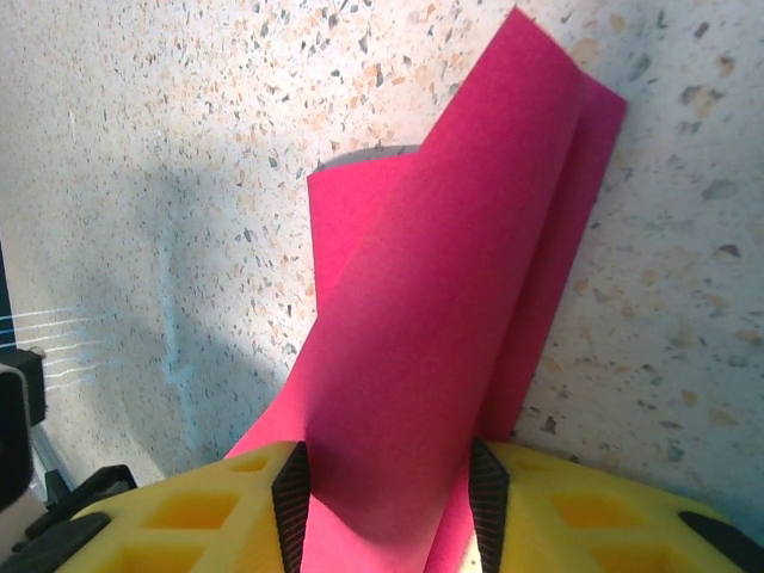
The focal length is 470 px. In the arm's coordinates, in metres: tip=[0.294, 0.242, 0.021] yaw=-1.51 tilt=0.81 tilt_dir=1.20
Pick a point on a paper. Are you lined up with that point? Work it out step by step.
Paper: pixel (447, 241)
Going straight down, the gripper lands at: (390, 464)
Offset right in the image ≈ 0.017 m
Offset up in the image ≈ 0.044 m
Image right, in the arm's axes = (cos(yaw), sin(yaw)) = (cos(-1.51), sin(-1.51)) = (0.061, -0.998)
Image up, in the arm's axes = (-sin(yaw), cos(yaw)) = (0.998, 0.061)
Move = offset right · image right + offset up · image up = 0.017 · (0.061, -0.998) + 0.044 · (0.998, 0.061) = (0.045, -0.014) m
Target = tip + move = (0.294, 0.242) + (0.045, -0.014) = (0.339, 0.228) m
Length of the move = √(0.045² + (-0.014)²) = 0.047 m
Lined up (within 0.02 m)? 0.047 ≥ 0.02, so no
